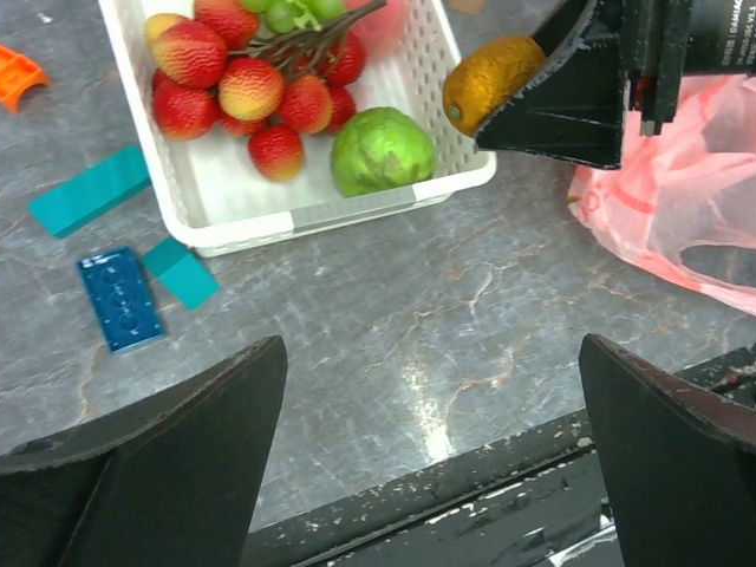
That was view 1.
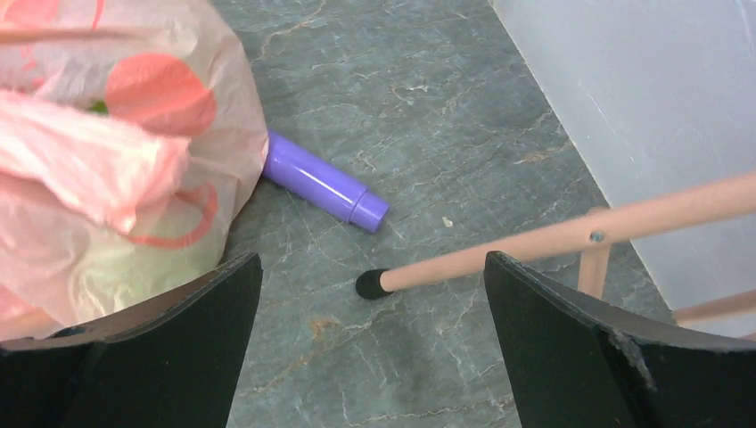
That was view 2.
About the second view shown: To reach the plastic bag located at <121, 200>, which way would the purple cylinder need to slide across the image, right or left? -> left
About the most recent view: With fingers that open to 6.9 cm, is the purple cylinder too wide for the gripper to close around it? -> Nope
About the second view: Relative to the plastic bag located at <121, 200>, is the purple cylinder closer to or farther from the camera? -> farther
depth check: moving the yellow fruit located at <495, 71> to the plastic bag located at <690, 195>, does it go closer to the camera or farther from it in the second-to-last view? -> farther
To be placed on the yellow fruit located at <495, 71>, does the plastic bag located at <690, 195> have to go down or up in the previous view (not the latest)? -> up
